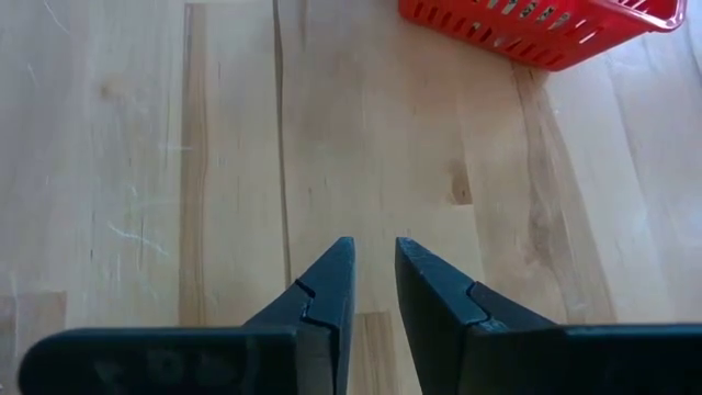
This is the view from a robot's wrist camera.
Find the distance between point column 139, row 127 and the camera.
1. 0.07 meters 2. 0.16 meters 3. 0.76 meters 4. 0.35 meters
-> 2
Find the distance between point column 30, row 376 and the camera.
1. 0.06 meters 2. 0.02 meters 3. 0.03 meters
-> 3
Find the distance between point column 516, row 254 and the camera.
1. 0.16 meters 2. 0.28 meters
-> 1
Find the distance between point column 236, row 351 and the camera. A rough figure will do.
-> 0.03 meters
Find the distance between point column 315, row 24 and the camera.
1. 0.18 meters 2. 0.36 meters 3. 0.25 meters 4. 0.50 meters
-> 1
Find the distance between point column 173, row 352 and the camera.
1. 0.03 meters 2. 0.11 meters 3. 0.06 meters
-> 1
